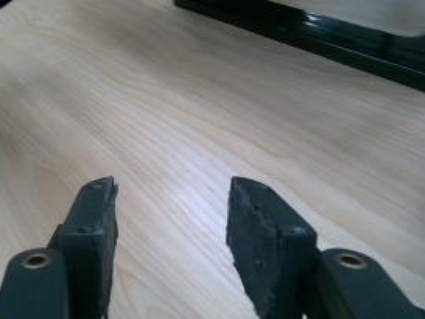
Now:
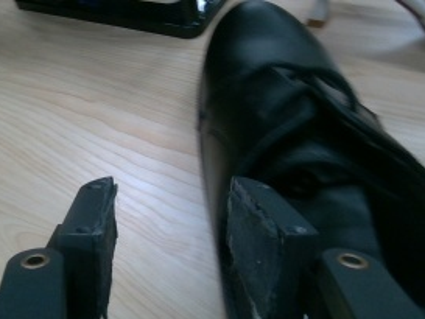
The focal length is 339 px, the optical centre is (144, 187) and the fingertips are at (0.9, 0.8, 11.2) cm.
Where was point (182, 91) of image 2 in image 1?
out of view
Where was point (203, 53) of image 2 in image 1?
out of view
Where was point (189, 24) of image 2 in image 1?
out of view
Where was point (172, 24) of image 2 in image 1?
[408, 68]
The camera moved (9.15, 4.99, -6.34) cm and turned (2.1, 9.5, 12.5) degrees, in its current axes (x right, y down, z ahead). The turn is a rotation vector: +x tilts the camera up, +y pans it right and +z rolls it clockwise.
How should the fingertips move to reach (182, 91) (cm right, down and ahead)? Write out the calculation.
In image 1: out of view, so can't triangulate
Depth ≈ 27.8 cm
Right of the camera = (x - centre x) · depth / focal length = (182 - 144) · 27.8 / 339 = 3.1 cm
Down from the camera = (y - centre y) · depth / focal length = (91 - 187) · 27.8 / 339 = -7.9 cm
Offset = (right, down, depth) - fingertips = (3.1, -7.9, 27.8) - (0.9, 0.8, 11.2) = (2.2, -8.7, 16.6) cm
Between the fingers? no
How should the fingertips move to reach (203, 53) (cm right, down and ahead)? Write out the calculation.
In image 1: out of view, so can't triangulate
Depth ≈ 29.4 cm
Right of the camera = (x - centre x) · depth / focal length = (203 - 144) · 29.4 / 339 = 5.1 cm
Down from the camera = (y - centre y) · depth / focal length = (53 - 187) · 29.4 / 339 = -11.6 cm
Offset = (right, down, depth) - fingertips = (5.1, -11.6, 29.4) - (0.9, 0.8, 11.2) = (4.2, -12.4, 18.2) cm
Between the fingers? no
